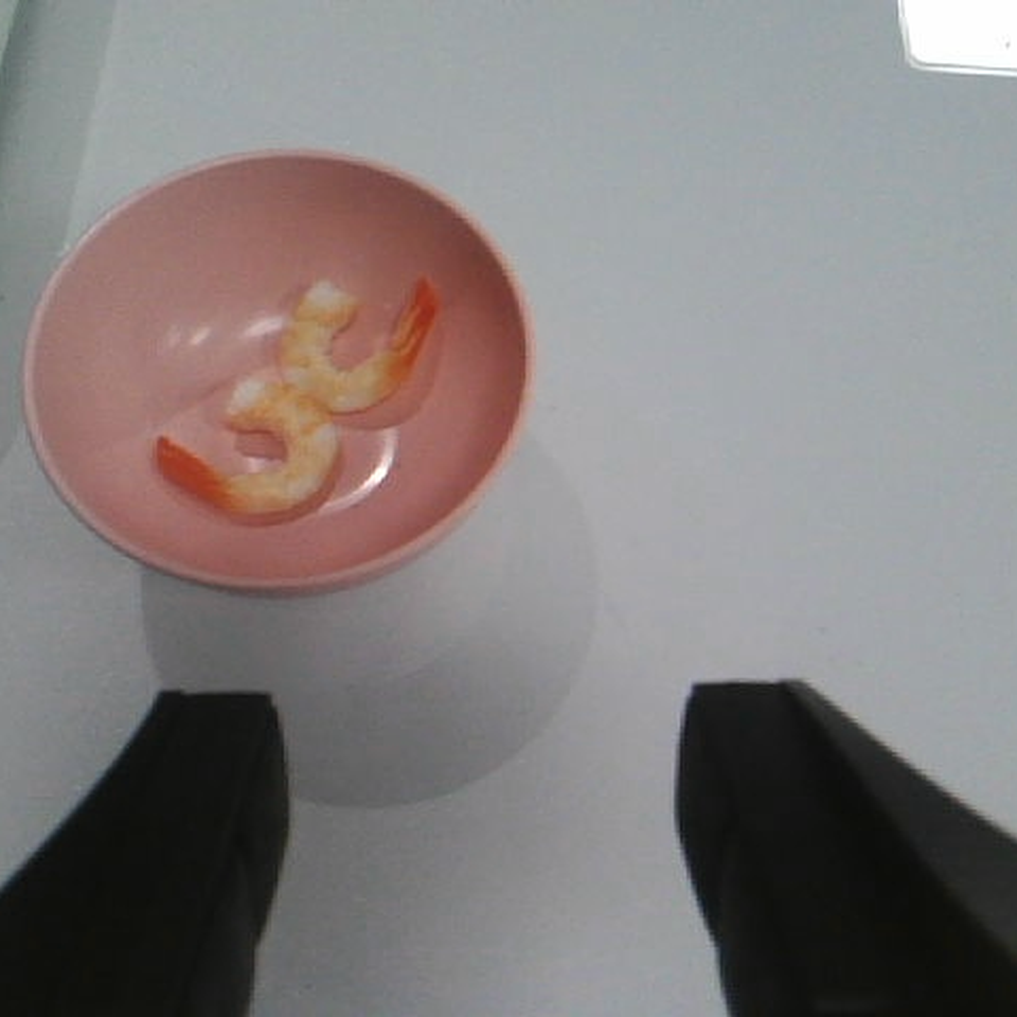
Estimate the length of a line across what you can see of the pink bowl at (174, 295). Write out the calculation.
Real size ~ 13.2 cm
Edges: (26, 371), (530, 371)
Size in pixels = 530 - 26 = 504 px
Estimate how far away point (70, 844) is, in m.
0.093
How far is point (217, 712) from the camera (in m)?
0.112
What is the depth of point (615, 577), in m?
0.318
